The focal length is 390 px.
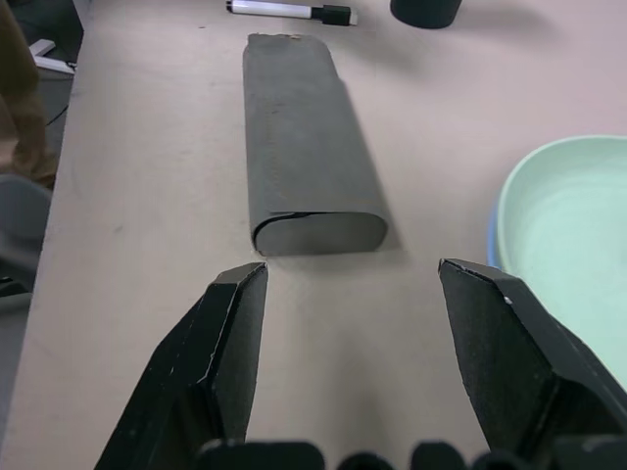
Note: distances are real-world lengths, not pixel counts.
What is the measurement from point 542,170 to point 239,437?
0.612 ft

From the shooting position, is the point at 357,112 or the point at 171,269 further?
the point at 357,112

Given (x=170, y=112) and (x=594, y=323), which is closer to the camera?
(x=594, y=323)

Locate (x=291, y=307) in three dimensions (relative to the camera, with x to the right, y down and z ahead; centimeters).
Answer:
(-0.7, 3.1, 16.2)

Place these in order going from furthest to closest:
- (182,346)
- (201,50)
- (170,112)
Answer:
(201,50) > (170,112) > (182,346)

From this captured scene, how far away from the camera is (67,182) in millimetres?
191

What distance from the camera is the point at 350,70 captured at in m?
0.279

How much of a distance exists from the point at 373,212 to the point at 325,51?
14.0 centimetres

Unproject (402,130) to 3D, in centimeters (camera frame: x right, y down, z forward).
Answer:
(5.9, -6.6, 24.2)

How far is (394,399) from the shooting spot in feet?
0.465

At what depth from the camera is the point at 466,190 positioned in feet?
0.708

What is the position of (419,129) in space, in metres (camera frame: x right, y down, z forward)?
(0.071, -0.067, 0.244)

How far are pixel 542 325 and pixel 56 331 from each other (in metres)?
0.160

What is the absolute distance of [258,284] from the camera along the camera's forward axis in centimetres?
9.4

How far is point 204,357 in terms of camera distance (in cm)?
6.4

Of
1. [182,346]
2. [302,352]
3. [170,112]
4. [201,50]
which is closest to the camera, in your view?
[182,346]

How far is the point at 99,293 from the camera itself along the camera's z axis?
0.515 ft

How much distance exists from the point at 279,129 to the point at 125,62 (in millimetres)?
140

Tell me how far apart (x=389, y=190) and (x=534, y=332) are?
0.488 ft

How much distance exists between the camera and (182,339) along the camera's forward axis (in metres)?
0.068

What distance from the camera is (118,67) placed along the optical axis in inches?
9.96

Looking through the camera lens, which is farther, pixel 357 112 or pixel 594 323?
pixel 357 112

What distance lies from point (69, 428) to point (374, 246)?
138 millimetres
